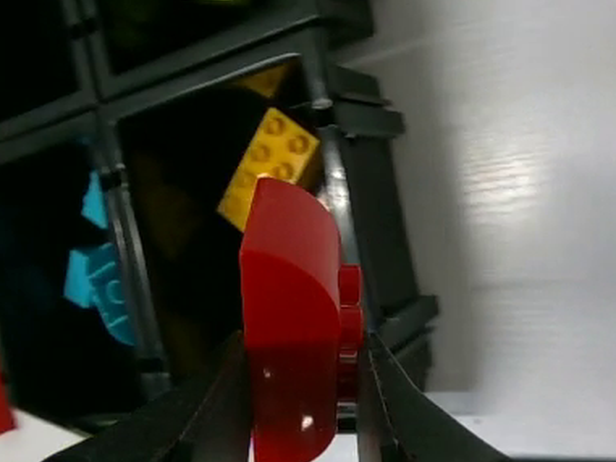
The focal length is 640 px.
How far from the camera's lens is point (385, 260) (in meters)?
0.27

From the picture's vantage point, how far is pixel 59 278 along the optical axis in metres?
0.39

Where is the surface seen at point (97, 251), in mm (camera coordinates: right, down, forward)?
(-121, 12, 369)

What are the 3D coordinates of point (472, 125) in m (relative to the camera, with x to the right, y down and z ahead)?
(0.076, -0.048, 0.292)

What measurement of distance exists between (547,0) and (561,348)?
0.15m

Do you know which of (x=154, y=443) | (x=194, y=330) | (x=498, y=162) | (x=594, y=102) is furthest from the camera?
(x=194, y=330)

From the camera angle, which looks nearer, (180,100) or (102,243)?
(180,100)

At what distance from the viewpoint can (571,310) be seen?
0.28m

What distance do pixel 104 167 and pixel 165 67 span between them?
0.192 feet

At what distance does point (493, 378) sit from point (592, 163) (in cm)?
10.9

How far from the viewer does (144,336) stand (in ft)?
0.98

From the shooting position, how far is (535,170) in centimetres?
28.0

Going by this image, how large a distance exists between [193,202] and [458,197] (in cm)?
13.3

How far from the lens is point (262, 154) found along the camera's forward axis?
32.0 cm

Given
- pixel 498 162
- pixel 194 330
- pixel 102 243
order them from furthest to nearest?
pixel 102 243 → pixel 194 330 → pixel 498 162

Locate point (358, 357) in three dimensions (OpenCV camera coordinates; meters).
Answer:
(0.011, 0.027, 0.132)

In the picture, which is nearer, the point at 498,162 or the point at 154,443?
the point at 154,443

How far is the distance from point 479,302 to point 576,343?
0.05m

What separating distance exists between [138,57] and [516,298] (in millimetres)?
211

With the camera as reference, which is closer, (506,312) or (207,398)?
(207,398)

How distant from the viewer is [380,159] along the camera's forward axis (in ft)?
0.96

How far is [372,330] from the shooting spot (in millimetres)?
241

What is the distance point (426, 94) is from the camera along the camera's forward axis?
30.2cm
